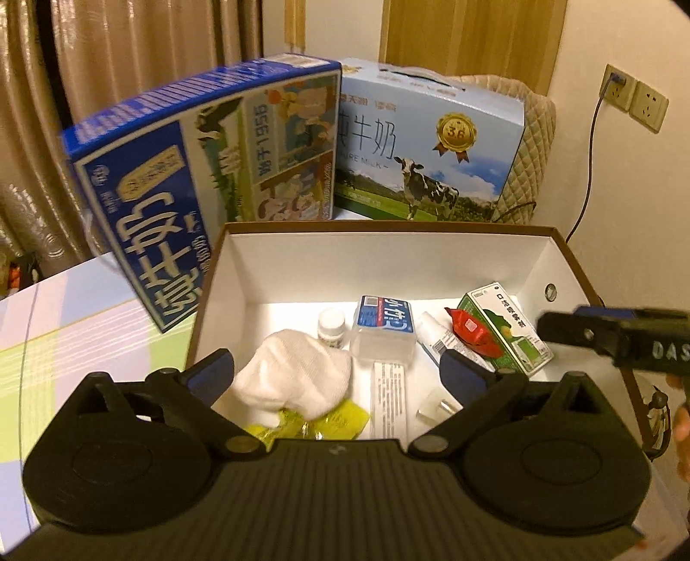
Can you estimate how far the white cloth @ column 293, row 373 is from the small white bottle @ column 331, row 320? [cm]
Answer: 7 centimetres.
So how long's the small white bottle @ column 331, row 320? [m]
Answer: 0.04 metres.
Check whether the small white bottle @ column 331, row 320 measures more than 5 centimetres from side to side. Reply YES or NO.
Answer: NO.
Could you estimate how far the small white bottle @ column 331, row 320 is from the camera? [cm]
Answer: 29 centimetres.
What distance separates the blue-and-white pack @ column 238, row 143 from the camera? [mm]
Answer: 263 millimetres.
